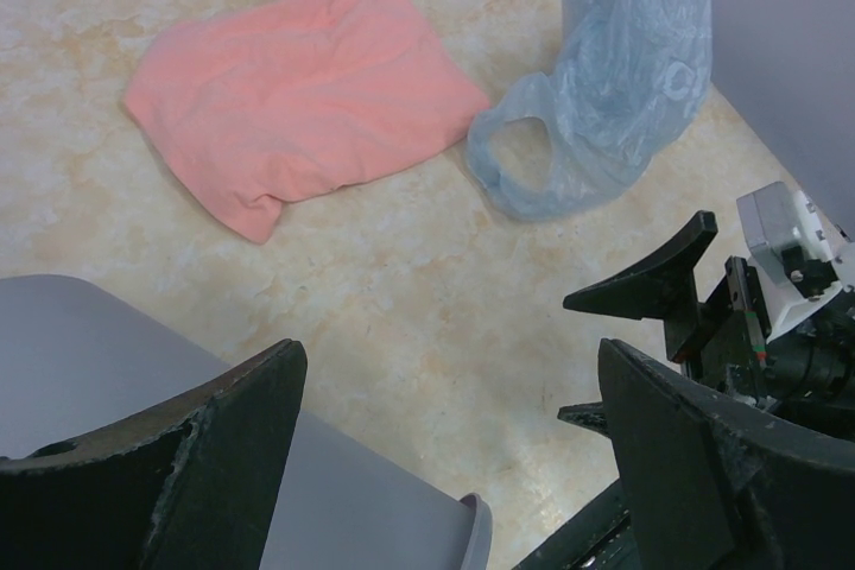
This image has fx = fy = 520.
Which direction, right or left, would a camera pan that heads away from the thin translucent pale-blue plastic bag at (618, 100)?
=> left
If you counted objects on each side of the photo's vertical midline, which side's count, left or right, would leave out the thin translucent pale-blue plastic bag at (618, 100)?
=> left
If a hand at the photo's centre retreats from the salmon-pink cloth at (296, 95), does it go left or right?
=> right
